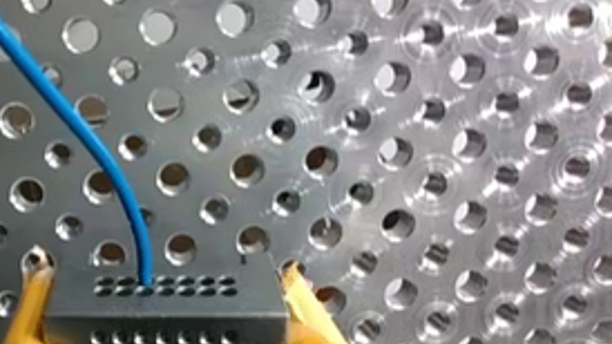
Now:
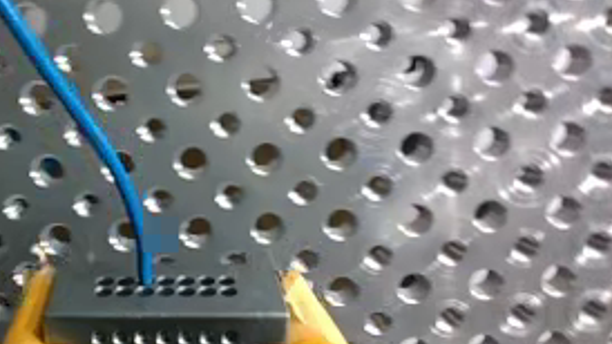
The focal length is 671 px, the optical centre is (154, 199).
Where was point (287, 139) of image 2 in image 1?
[267, 150]
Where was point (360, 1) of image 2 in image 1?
[334, 11]
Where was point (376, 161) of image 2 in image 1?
[357, 168]
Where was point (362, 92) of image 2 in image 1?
[340, 100]
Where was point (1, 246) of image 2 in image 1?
out of view
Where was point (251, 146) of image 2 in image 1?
[232, 159]
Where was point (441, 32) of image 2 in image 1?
[414, 38]
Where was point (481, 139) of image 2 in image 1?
[457, 142]
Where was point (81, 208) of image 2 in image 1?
[62, 231]
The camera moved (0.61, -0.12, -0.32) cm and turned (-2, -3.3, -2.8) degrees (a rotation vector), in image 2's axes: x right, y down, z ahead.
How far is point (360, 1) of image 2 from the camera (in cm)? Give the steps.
In image 1: (334, 11)
Lens distortion: small
With the camera's turn undone = (334, 11) rotated by (2, 3.3, 2.8) degrees = (388, -8)
Parallax in x = 388 - 360 = 28 px
Pixels from centre = 388 - 154 = 234 px
Depth = (focal length * move right - pixels from centre * move ahead) / parallax = (671 * 0.61 - 234 * (-0.32)) / 28 = (409.31 - (-74.88)) / 28 = 484.19 / 28 = 17.3 cm
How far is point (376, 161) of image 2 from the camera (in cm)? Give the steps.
In image 1: (357, 168)
Lens distortion: small
With the camera's turn undone = (357, 168) rotated by (2, 3.3, 2.8) degrees = (402, 155)
Parallax in x = 402 - 376 = 26 px
Pixels from centre = 402 - 154 = 248 px
Depth = (focal length * move right - pixels from centre * move ahead) / parallax = (671 * 0.61 - 248 * (-0.32)) / 26 = (409.31 - (-79.36)) / 26 = 488.67 / 26 = 18.8 cm
